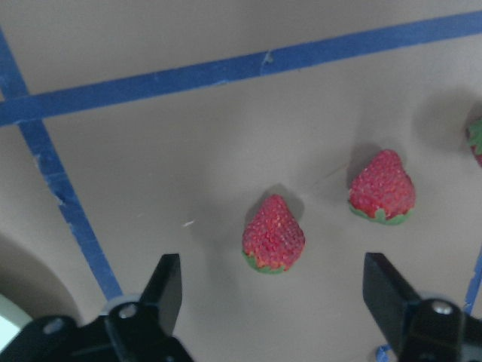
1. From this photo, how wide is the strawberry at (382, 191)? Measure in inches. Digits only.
1.1
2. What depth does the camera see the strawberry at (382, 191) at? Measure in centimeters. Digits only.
16.3
